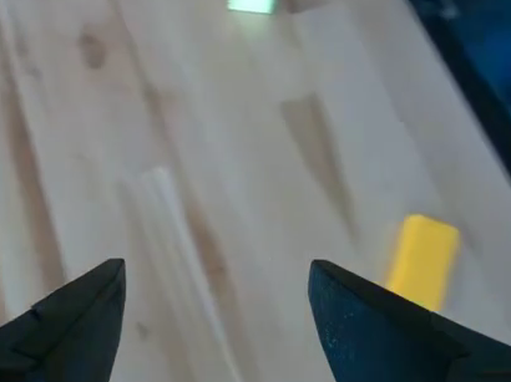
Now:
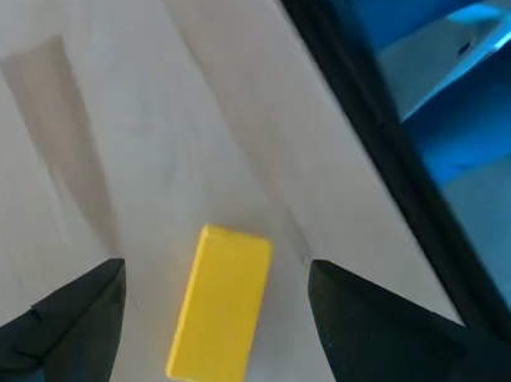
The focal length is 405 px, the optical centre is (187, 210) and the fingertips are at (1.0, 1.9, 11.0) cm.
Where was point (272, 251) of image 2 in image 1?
[454, 234]
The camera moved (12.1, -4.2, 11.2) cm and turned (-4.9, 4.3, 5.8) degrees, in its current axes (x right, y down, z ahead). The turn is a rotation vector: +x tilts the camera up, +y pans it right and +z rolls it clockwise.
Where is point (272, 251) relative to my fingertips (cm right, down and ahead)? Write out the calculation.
In image 1: (454, 234)
Lens distortion: small
With the camera's turn undone = (454, 234) rotated by (4.9, -4.3, -5.8) degrees = (412, 175)
Shift in x = 412 − 272 = 140 px
Pixels from centre = 412 − 187 = 225 px
Depth = (focal length × move right − pixels from centre × move ahead) / shift = (405 × 12.1 − 225 × 11.2) / 140 = (4900.5 − 2520) / 140 = 2380.5 / 140 = 17.0 cm
Right of the camera = (x − centre x) × depth / focal length = (272 − 187) × 17.0 / 405 = 3.6 cm
Down from the camera = (y − centre y) × depth / focal length = (251 − 210) × 17.0 / 405 = 1.7 cm
Offset = (right, down, depth) − fingertips = (3.6, 1.7, 17.0) − (1.0, 1.9, 11.0) = (2.6, -0.2, 6.0) cm
Between the fingers? no
